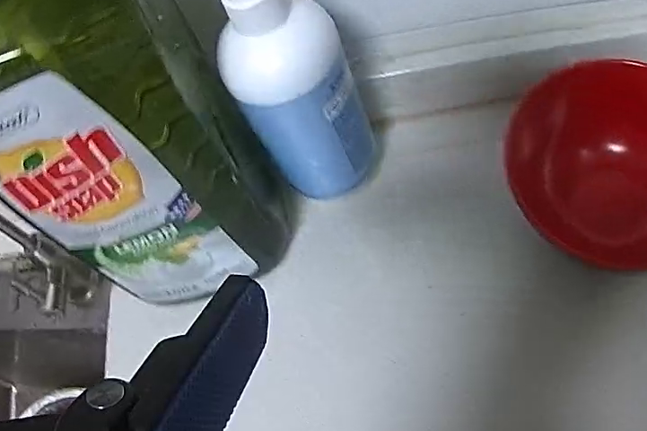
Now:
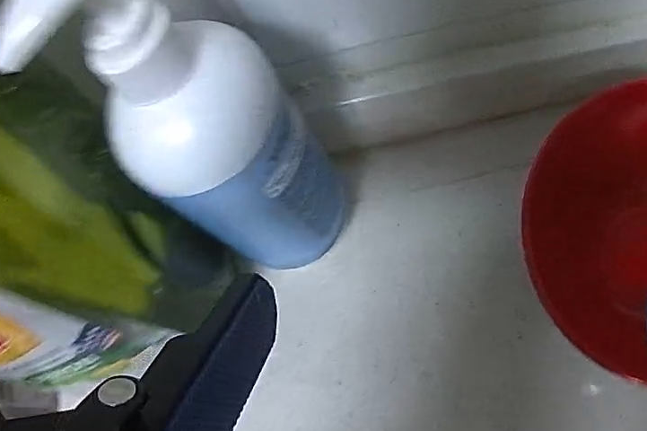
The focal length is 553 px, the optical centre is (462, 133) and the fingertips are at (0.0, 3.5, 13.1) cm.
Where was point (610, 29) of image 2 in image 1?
[597, 28]
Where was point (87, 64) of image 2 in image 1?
out of view
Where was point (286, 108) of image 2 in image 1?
[342, 60]
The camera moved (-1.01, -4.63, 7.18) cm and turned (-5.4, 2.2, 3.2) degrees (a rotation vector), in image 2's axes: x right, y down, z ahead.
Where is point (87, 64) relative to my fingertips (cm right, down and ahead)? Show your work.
Match in image 1: out of view, so can't triangulate
Depth ≈ 13.9 cm
Right of the camera ≈ -11.4 cm
Down from the camera ≈ -2.1 cm
Offset = (right, down, depth) - fingertips = (-11.4, -2.1, 13.9) - (0.0, 3.5, 13.1) = (-11.4, -5.6, 0.8) cm
Is that point where the fingertips would close? no
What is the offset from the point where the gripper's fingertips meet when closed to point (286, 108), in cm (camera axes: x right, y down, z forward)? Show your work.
Match in image 1: (342, 60)
Lens distortion: small
With the camera's turn undone = (342, 60) rotated by (5.4, -2.2, -3.2) degrees = (312, 13)
Parallax in y = 13 - 108 = -95 px
Pixels from centre = 13 - 133 = -120 px
Depth = (focal length * move down - pixels from centre * move ahead) / parallax = (553 * (-4.63) - (-120) * 7.18) / (-95) = (-2560.39 - (-861.6)) / (-95) = -1698.79 / (-95) = 17.9 cm
Right of the camera ≈ -5.9 cm
Down from the camera ≈ -0.8 cm
Offset = (right, down, depth) - fingertips = (-5.9, -0.8, 17.9) - (0.0, 3.5, 13.1) = (-5.9, -4.3, 4.8) cm
Is that point where the fingertips would close? no
